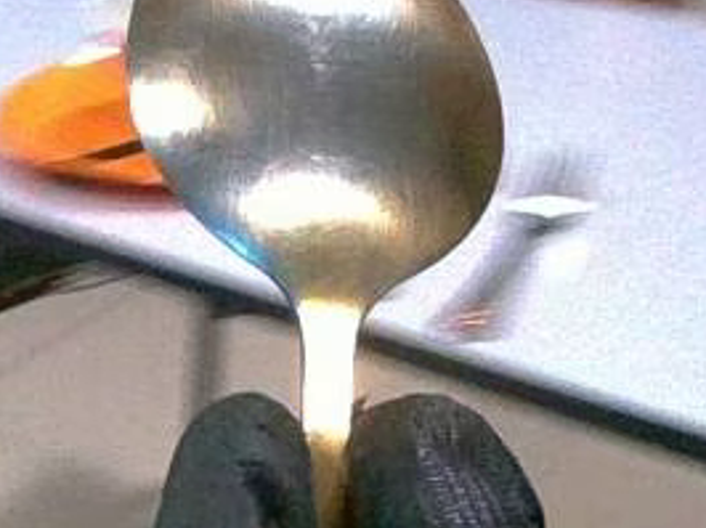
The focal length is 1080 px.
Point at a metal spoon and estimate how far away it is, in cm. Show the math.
Location: (309, 96)
Edges: (228, 249), (502, 127)
Span in pixels = √((502 - 228)² + (249 - 127)²) = 300 px
Physical span ≈ 3.5 cm
Distance from the camera = focal length × physical span / span in pixels = 1080 × 3.5 / 300 = 12.6 cm
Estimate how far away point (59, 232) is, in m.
0.493
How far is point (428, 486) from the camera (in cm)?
8.0
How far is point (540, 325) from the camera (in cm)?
42.7
